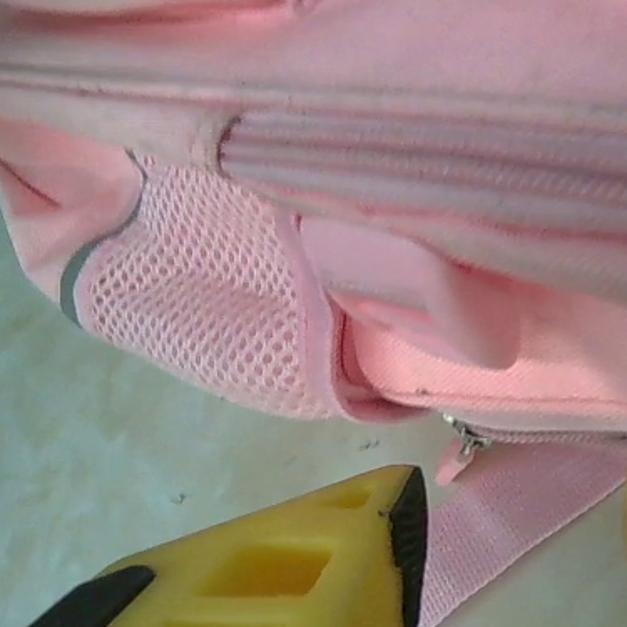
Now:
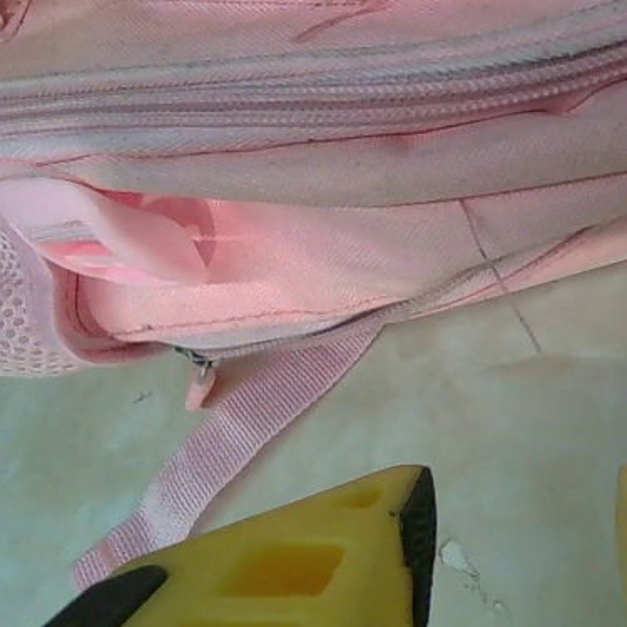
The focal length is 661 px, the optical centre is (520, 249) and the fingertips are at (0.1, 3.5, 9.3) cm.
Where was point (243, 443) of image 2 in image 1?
[497, 543]
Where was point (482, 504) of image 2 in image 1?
out of view
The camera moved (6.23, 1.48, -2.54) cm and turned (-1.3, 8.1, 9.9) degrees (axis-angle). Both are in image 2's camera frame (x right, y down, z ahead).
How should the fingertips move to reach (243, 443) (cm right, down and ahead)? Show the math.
Same point in image 1: (497, 543)
Lens distortion: small
Corrected for the turn = (497, 543) rotated by (1.3, -8.1, -9.9) degrees = (454, 536)
Shift in x = 454 − 243 = 211 px
Pixels from centre = 454 − 520 = -66 px
Depth = (focal length × move right − pixels from centre × move ahead) ÷ shift = (661 × 6.23 − (-66) × (-2.54)) ÷ 211 = (4118.03 − 167.64) ÷ 211 = 3950.39 ÷ 211 = 18.7 cm
Right of the camera = (x − centre x) × depth ÷ focal length = (243 − 520) × 18.7 ÷ 661 = -7.8 cm
Down from the camera = (y − centre y) × depth ÷ focal length = (443 − 249) × 18.7 ÷ 661 = 5.5 cm
From the fingertips = (right, down, depth) − fingertips = (-7.8, 5.5, 18.7) − (0.1, 3.5, 9.3) = (-7.9, 2.0, 9.4) cm
Between the fingers? no
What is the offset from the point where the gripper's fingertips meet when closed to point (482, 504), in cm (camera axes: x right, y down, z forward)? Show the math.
Same point in image 1: out of view, so can't triangulate
Depth ≈ 15.1 cm
Right of the camera = (x − centre x) × depth ÷ focal length = (482 − 520) × 15.1 ÷ 661 = -0.9 cm
Down from the camera = (y − centre y) × depth ÷ focal length = (504 − 249) × 15.1 ÷ 661 = 5.8 cm
From the fingertips = (right, down, depth) − fingertips = (-0.9, 5.8, 15.1) − (0.1, 3.5, 9.3) = (-1.0, 2.3, 5.8) cm
Between the fingers? no
